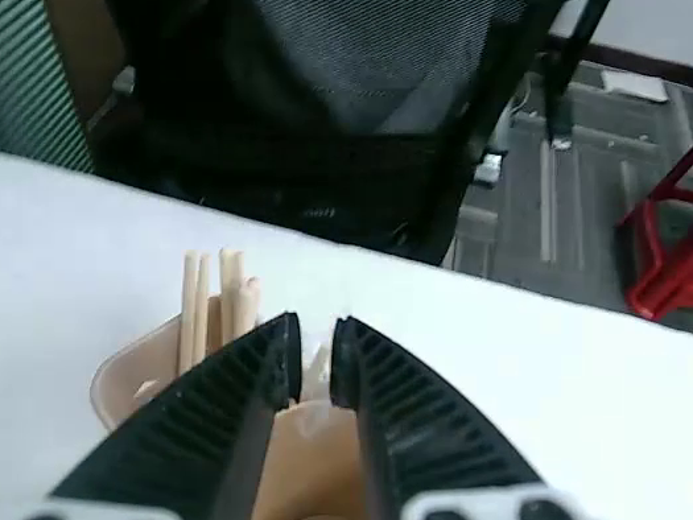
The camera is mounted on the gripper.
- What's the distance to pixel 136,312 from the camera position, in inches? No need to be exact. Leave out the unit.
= 18
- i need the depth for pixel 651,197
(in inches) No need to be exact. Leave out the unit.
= 62
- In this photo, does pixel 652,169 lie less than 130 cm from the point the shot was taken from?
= no
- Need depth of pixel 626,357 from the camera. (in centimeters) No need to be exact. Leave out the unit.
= 47
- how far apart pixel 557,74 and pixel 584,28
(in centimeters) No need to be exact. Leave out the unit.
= 18
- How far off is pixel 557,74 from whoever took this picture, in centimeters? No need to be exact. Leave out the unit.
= 196
